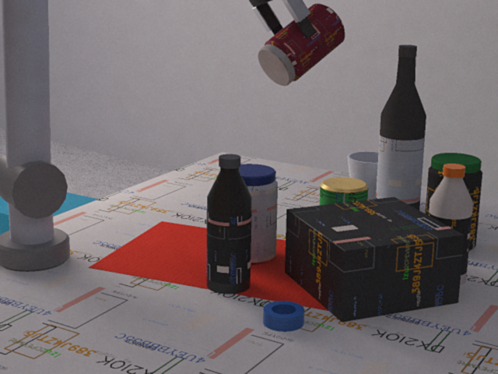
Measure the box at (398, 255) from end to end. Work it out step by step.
Physical span ≈ 26.1 cm
Endpoints: (284, 268), (462, 248)
Apparent span = √((462 − 284)² + (268 − 248)²) = 179 px
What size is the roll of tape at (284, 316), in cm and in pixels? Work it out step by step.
Physical span ≈ 5.1 cm
Endpoints: (263, 316), (303, 316)
Apparent span = 303 − 263 = 40 px
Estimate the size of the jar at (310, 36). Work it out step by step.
Physical span ≈ 15.6 cm
Endpoints: (265, 73), (338, 15)
Apparent span = √((338 − 265)² + (73 − 15)²) = 93 px
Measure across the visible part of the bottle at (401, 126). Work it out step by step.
Physical span ≈ 7.3 cm
Endpoints: (380, 125), (425, 128)
Apparent span = √((425 − 380)² + (128 − 125)²) = 45 px
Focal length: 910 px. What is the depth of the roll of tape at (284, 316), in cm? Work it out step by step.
Depth = focal length × physical span ÷ apparent span = 910 × 5.1 ÷ 40 = 116.0 cm
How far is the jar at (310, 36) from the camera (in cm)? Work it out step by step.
Depth = focal length × physical span ÷ apparent span = 910 × 15.6 ÷ 93 = 152.6 cm
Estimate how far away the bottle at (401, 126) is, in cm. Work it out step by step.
Depth = focal length × physical span ÷ apparent span = 910 × 7.3 ÷ 45 = 147.6 cm
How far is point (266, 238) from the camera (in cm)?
135.9
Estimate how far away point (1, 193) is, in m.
1.339
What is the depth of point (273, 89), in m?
4.266
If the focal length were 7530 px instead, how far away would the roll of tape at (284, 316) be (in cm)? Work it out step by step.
Depth = focal length × physical span ÷ apparent span = 7530 × 5.1 ÷ 40 = 960.1 cm
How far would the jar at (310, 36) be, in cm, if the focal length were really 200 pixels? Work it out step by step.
Depth = focal length × physical span ÷ apparent span = 200 × 15.6 ÷ 93 = 33.5 cm
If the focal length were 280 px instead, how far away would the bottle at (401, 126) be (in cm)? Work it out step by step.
Depth = focal length × physical span ÷ apparent span = 280 × 7.3 ÷ 45 = 45.4 cm
